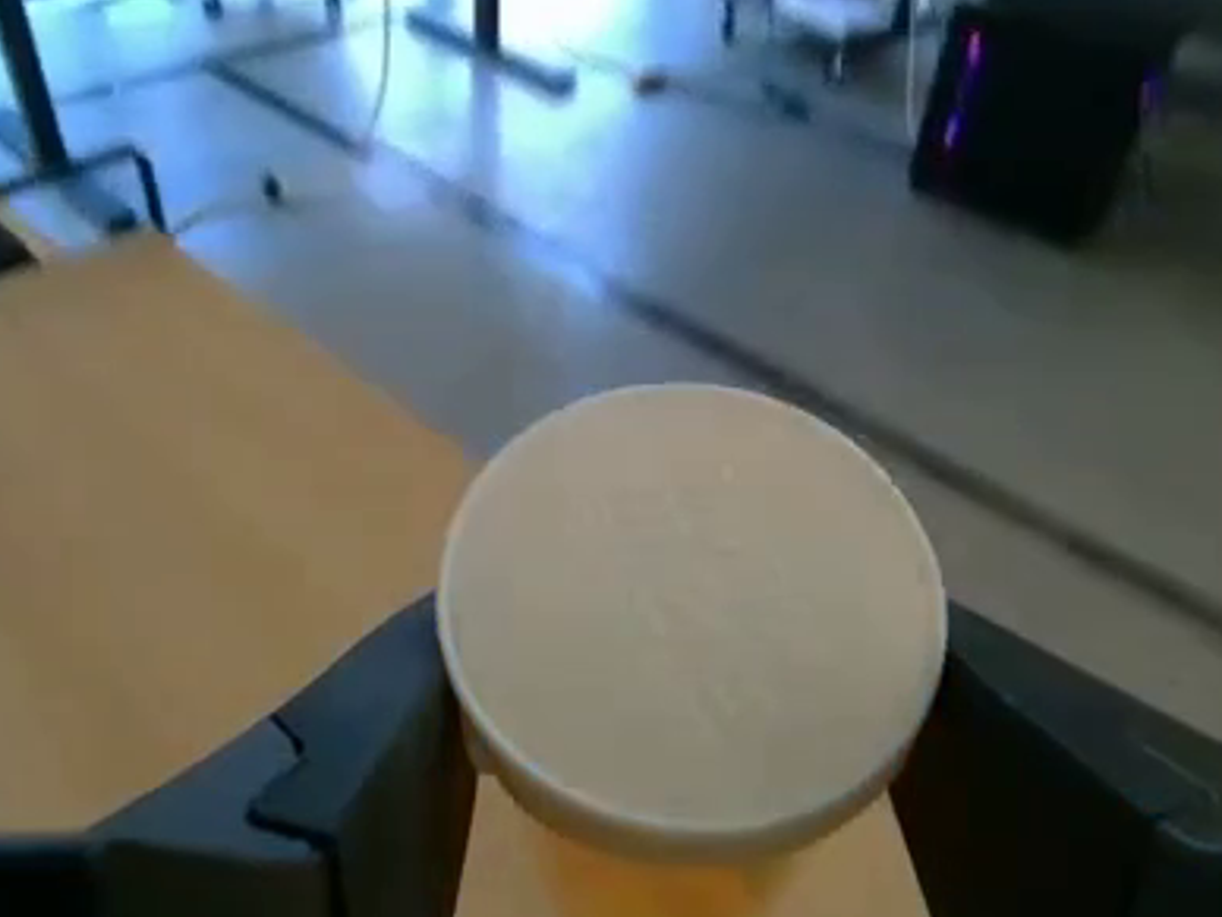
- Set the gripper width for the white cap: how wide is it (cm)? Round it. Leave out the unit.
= 4
